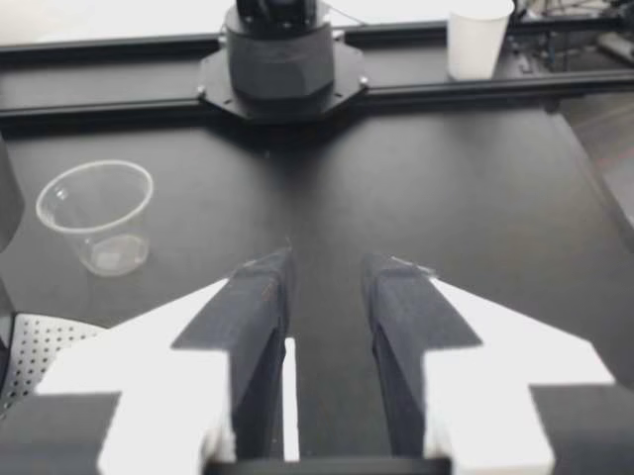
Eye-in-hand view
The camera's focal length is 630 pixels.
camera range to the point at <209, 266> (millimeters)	542
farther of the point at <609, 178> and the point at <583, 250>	point at <609, 178>
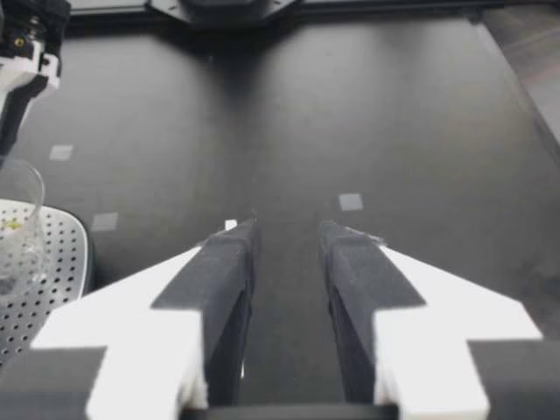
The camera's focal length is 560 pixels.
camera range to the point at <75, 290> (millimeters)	382
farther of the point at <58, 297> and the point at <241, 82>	point at <241, 82>
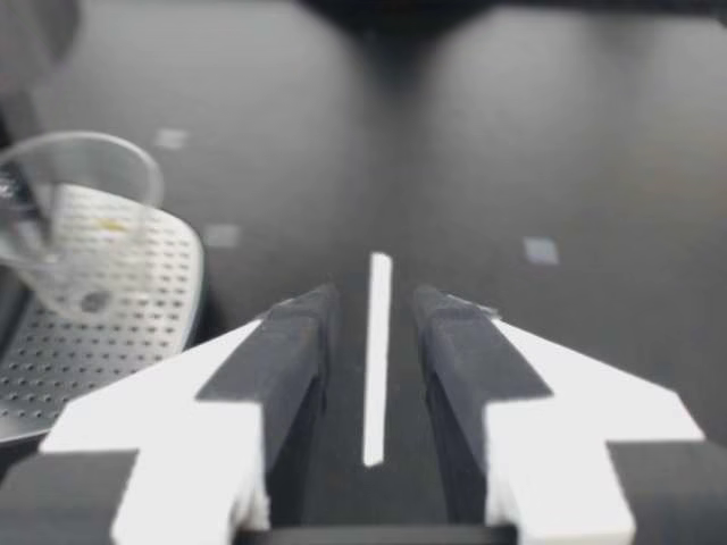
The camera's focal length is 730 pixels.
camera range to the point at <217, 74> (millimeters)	569
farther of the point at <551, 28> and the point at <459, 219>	point at <551, 28>
